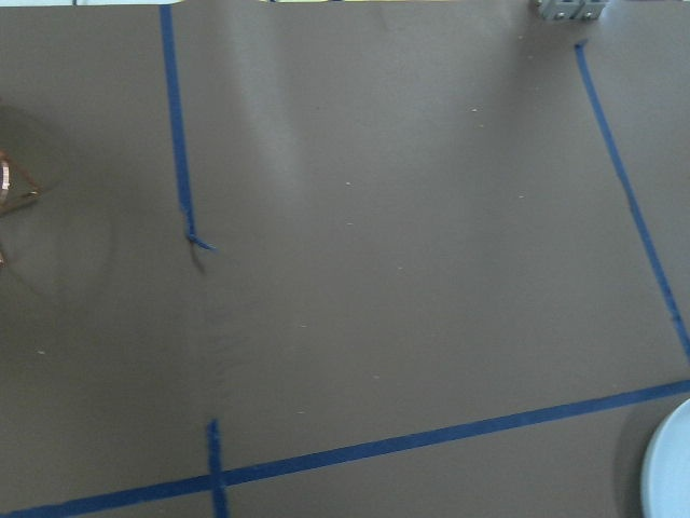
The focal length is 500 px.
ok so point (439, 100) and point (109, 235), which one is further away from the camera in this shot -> Point (439, 100).
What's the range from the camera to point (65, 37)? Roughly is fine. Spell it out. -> Forty-three centimetres.
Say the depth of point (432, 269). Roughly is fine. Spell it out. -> Forty-one centimetres.
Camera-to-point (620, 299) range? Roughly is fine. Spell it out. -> Forty-three centimetres.
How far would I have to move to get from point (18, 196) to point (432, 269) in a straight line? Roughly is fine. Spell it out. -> Thirty-three centimetres.
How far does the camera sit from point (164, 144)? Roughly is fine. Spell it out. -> Forty-one centimetres.
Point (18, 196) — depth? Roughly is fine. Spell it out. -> Thirty-eight centimetres.
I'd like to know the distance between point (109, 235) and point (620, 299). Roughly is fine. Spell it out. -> Forty-two centimetres.
